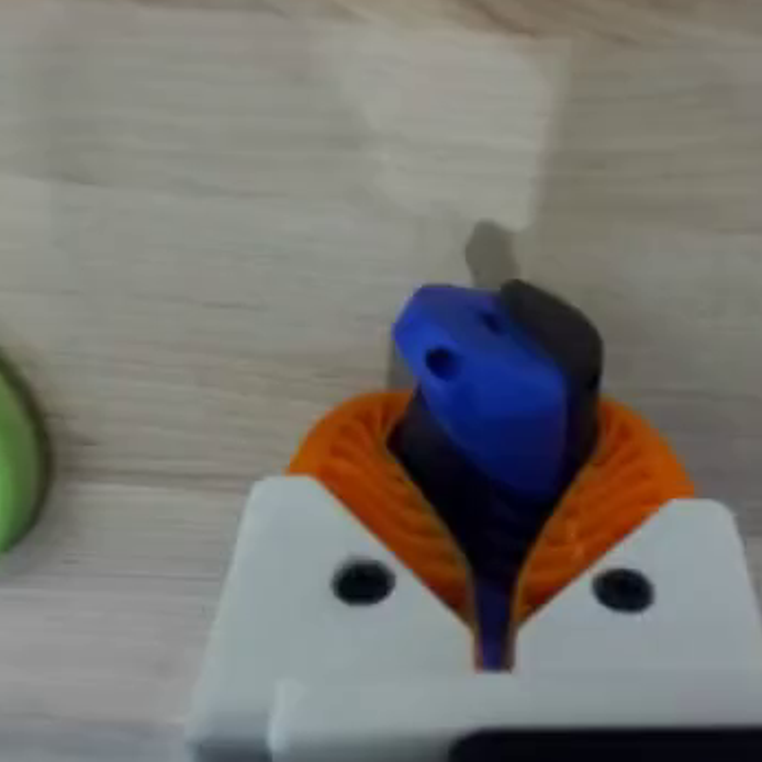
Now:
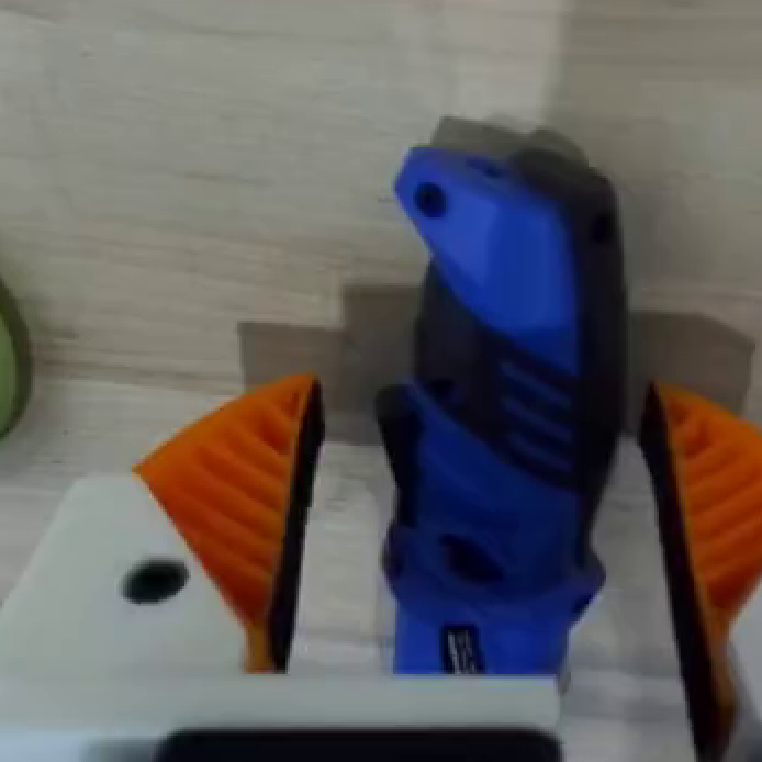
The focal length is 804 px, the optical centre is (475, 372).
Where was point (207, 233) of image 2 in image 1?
[217, 352]
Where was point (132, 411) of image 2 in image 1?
[142, 512]
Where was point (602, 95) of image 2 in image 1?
[538, 233]
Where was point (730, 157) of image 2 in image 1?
[641, 278]
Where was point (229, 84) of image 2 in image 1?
[240, 232]
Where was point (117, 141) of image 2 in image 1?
[146, 279]
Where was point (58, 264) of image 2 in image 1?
[86, 382]
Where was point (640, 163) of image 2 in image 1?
[571, 285]
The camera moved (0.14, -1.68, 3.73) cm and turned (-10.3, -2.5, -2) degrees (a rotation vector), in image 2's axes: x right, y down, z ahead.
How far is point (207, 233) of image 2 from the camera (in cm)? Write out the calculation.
Same point in image 1: (217, 352)
Lens distortion: small
Without the rotation = (217, 352) rotated by (10.3, 2.5, 2) degrees = (253, 198)
Parallax in x = 253 - 207 = 46 px
Pixels from centre = 253 - 475 = -222 px
Depth = (focal length · move right - pixels from centre · move ahead) / parallax = (804 · 0.14 - (-222) · 3.73) / 46 = (112.56 - (-828.06)) / 46 = 940.62 / 46 = 20.4 cm
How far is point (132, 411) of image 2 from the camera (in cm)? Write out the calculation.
Same point in image 1: (142, 512)
Lens distortion: small
Without the rotation = (142, 512) rotated by (10.3, 2.5, 2) degrees = (185, 354)
Parallax in y = 354 - 411 = -57 px
Pixels from centre = 354 - 372 = -18 px
Depth = (focal length · move down - pixels from centre · move ahead) / parallax = (804 · (-1.68) - (-18) · 3.73) / (-57) = (-1350.72 - (-67.14)) / (-57) = -1283.58 / (-57) = 22.5 cm
